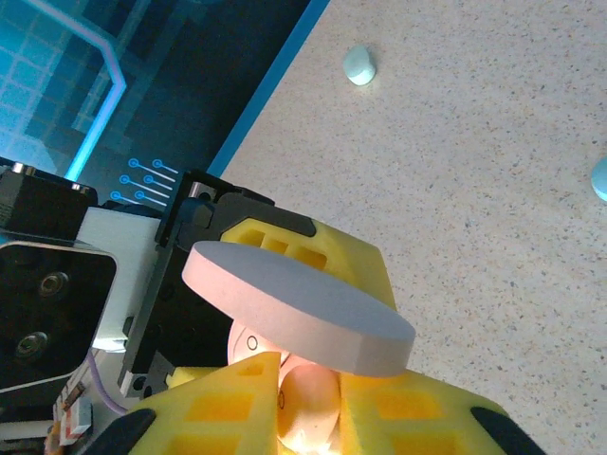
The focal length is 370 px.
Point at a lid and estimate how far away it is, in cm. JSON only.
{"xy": [294, 302], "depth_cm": 7.2}
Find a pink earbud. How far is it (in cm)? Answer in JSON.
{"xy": [308, 394], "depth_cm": 8.0}
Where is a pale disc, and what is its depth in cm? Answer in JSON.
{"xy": [359, 65], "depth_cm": 51.4}
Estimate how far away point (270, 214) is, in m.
0.12
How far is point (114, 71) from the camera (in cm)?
60.6
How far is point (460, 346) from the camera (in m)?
0.34
